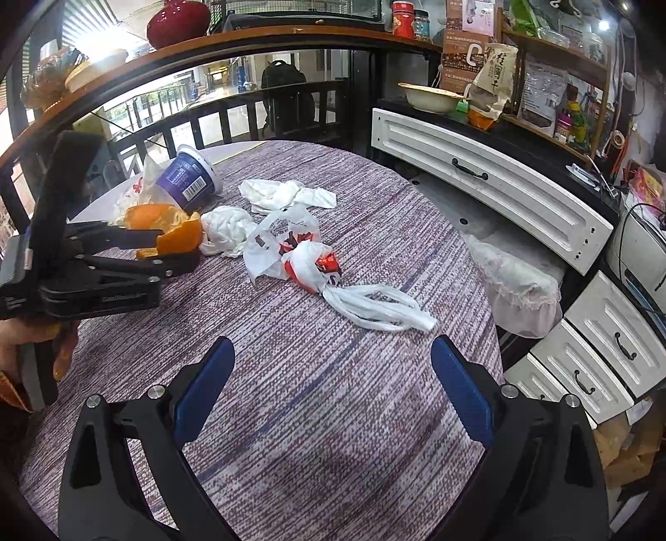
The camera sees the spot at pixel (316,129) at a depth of 1.293 m.
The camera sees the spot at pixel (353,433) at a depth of 0.128 m.
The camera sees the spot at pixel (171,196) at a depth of 0.247 m.
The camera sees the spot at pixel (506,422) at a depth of 0.052 m.
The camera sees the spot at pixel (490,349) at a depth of 0.159 m.
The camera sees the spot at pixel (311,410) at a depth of 0.139 m.
